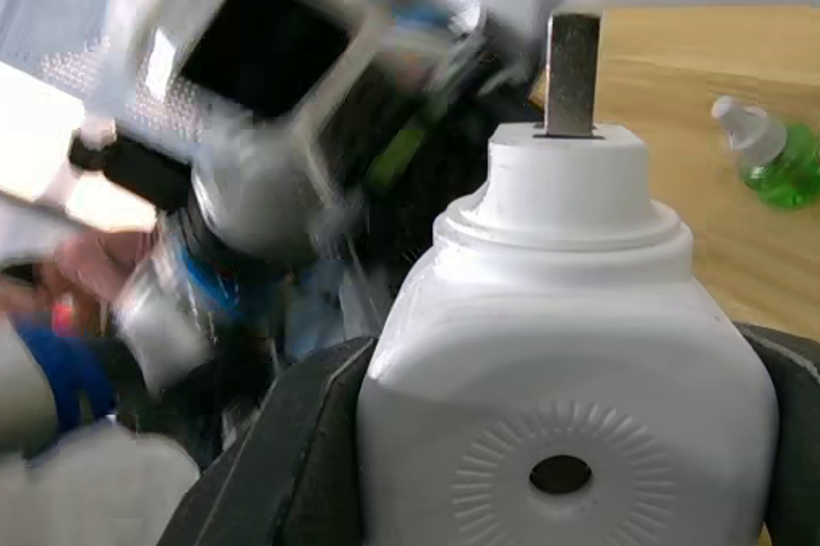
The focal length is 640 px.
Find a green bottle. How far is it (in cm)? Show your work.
Position in the image: (785, 164)
Opposite edges: (741, 174), (793, 123)
Size in the image = √((793 - 741)² + (174 - 123)²) = 73 px
Physical size ≈ 3.8 cm
Distance from the camera = focal length × physical size / size in the image = 640 × 3.8 / 73 = 33.3 cm
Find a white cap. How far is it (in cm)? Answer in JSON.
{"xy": [755, 135], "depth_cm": 33.3}
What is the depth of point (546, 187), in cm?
7.8
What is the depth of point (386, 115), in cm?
17.5
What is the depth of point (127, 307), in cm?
32.4
